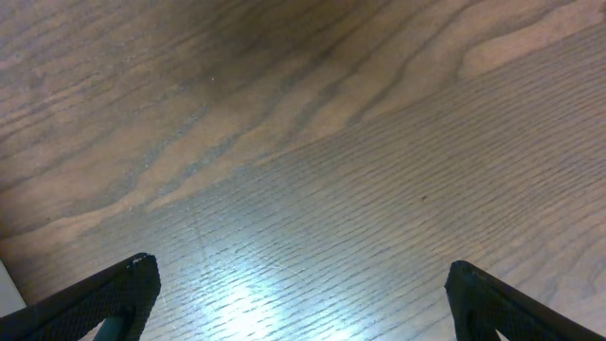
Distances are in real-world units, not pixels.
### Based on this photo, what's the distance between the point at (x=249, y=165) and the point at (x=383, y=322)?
144 mm

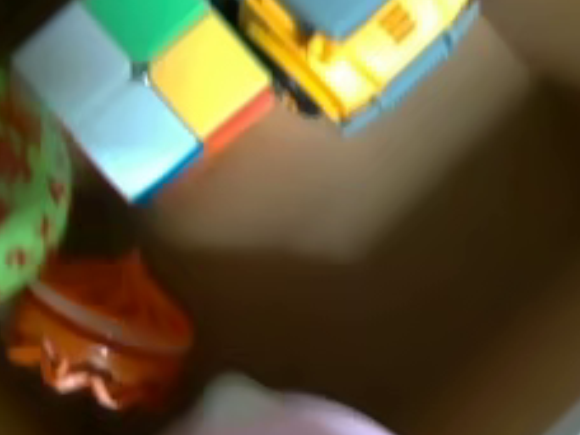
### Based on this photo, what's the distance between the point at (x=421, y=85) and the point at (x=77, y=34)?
112 mm

